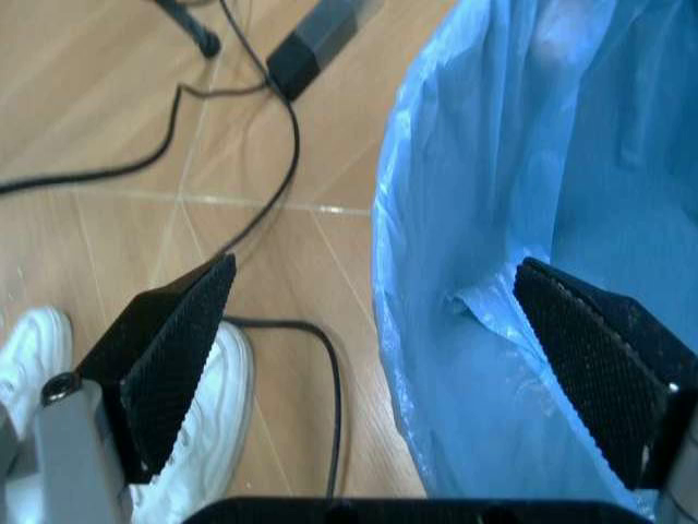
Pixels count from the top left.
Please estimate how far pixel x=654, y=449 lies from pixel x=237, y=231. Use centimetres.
42.2 cm

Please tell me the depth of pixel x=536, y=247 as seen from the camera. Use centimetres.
26.3 cm

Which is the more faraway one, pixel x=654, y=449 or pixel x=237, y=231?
pixel x=237, y=231

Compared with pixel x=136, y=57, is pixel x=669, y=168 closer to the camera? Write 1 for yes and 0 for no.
1

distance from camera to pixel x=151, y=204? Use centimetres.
48.8 cm

